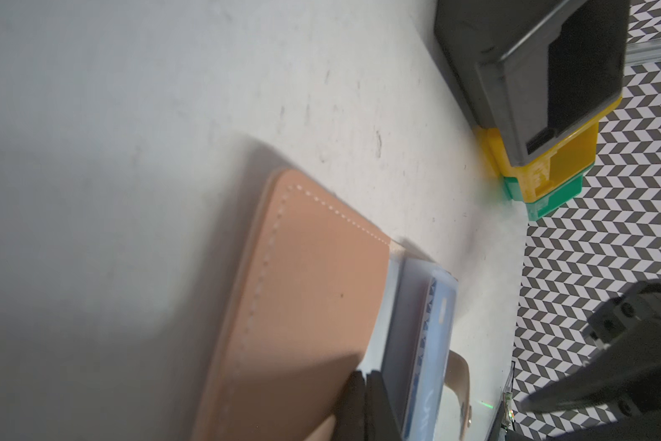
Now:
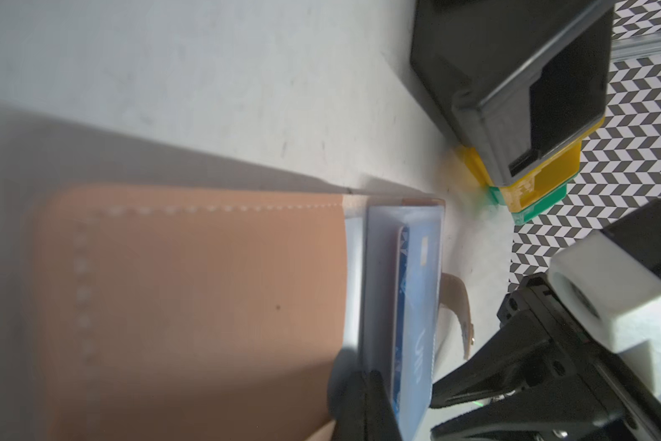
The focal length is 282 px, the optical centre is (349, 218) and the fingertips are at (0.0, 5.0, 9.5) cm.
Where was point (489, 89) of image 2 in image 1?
[511, 44]
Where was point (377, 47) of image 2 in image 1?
[406, 9]
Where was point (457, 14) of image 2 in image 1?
out of view
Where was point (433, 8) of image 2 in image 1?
out of view
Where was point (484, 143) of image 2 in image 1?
[502, 107]
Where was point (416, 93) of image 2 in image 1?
[438, 61]
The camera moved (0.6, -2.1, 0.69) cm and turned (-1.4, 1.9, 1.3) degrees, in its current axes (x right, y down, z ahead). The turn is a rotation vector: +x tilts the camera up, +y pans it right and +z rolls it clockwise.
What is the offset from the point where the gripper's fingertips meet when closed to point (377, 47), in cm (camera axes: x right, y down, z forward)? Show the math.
Match in image 1: (406, 9)
Lens distortion: small, but non-square pixels can throw off triangulation
Depth ≈ 9.2 cm
Right of the camera ≈ 0.9 cm
Down from the camera ≈ -5.2 cm
Offset = (right, down, depth) - fingertips = (0.9, -5.2, 9.2) - (0.0, 5.0, 9.5) = (0.9, -10.2, -0.3) cm
Is that point where the fingertips would close? no
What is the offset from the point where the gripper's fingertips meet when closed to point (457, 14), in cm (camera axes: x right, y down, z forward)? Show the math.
Match in image 1: out of view, so can't triangulate
Depth ≈ 10.8 cm
Right of the camera ≈ 4.1 cm
Down from the camera ≈ -7.4 cm
Offset = (right, down, depth) - fingertips = (4.1, -7.4, 10.8) - (0.0, 5.0, 9.5) = (4.1, -12.4, 1.3) cm
Is that point where the fingertips would close? no
